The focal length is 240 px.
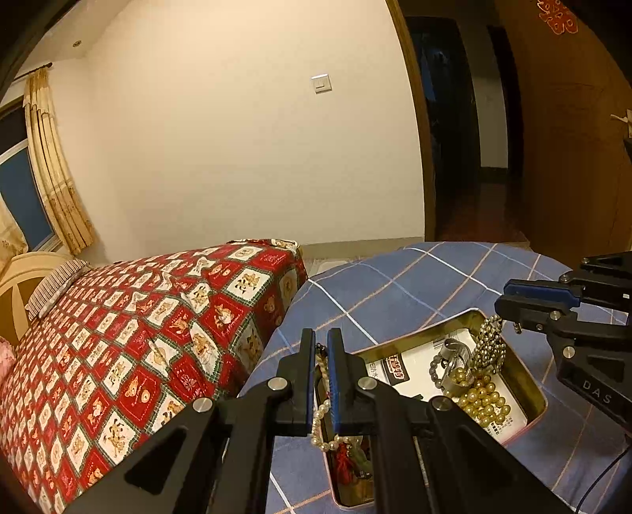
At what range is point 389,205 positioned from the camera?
1.31 meters

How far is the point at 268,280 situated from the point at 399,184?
105.3cm

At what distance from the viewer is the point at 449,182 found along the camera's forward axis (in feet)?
8.21

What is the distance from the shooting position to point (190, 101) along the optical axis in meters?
1.08

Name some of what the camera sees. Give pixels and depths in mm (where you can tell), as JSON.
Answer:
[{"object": "silver cuff", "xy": [454, 365], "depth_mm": 203}, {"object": "pearl necklace", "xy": [319, 419]}, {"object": "open tin", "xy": [522, 389]}]

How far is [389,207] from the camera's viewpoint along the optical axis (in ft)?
4.34

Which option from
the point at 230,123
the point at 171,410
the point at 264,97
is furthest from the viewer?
the point at 230,123

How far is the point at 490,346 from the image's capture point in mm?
183

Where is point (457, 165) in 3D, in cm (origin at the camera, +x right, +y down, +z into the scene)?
(168.4, -130.3, 240.1)

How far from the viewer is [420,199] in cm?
124.8

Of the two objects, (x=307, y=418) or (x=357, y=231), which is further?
(x=357, y=231)

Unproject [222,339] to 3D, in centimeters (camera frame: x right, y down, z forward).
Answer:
(-15.4, 10.8, 35.7)

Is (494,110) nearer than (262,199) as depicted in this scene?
No

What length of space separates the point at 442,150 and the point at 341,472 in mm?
3092

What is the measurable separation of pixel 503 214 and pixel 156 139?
288.6cm

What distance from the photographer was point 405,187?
122.7 cm

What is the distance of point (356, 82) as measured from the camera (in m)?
0.93

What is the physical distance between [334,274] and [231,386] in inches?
9.74
